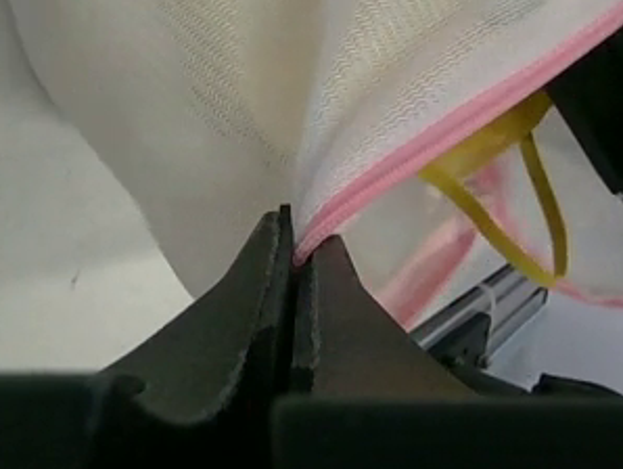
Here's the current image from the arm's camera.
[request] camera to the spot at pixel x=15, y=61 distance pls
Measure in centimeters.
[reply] 21.8 centimeters or so.
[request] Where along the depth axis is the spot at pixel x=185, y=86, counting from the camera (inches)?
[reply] Looks like 6.6 inches.
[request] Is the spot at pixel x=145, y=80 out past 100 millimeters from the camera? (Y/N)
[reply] Y.
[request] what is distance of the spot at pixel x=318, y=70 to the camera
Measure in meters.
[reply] About 0.153 meters.
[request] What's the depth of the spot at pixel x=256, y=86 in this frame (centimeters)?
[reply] It's 16.2 centimeters away.
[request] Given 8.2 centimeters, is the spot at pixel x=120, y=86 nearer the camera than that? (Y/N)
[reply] N.
